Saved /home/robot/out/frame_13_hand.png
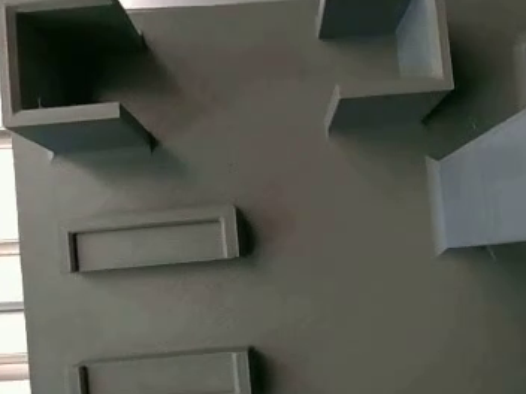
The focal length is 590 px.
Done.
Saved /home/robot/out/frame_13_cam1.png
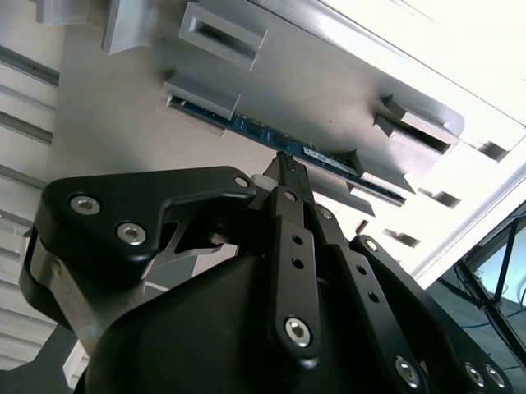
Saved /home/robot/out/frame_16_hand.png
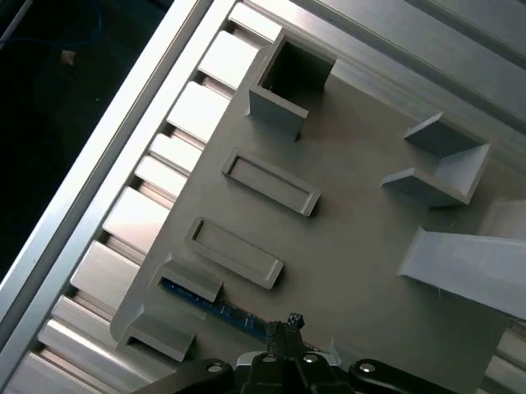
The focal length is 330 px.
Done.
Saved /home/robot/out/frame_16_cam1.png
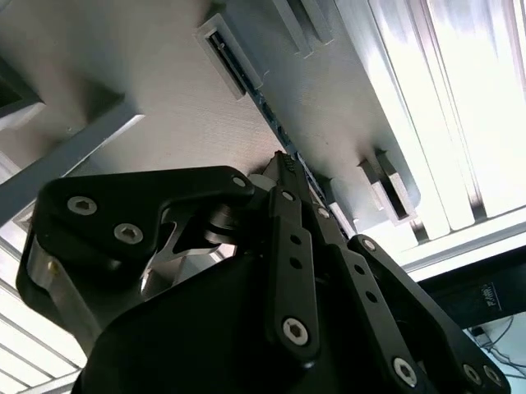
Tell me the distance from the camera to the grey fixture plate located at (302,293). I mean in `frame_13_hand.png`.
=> 7.8 inches.
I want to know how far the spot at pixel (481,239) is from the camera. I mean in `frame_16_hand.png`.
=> 5.7 inches.
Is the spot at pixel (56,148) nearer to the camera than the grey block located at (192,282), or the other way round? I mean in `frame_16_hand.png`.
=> The grey block located at (192,282).
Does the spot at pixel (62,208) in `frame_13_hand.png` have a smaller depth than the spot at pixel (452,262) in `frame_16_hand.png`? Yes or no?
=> No.
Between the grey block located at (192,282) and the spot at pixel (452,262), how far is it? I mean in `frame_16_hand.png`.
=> 5.2 inches.
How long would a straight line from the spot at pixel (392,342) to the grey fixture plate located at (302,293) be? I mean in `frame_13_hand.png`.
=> 1.4 inches.
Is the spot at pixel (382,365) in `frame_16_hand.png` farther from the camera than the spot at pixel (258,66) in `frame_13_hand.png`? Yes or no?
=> No.
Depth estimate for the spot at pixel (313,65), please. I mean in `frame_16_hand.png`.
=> 7.0 inches.
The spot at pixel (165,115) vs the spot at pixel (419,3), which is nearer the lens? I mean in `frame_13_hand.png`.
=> The spot at pixel (419,3).
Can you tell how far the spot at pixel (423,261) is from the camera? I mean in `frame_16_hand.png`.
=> 7.2 inches.
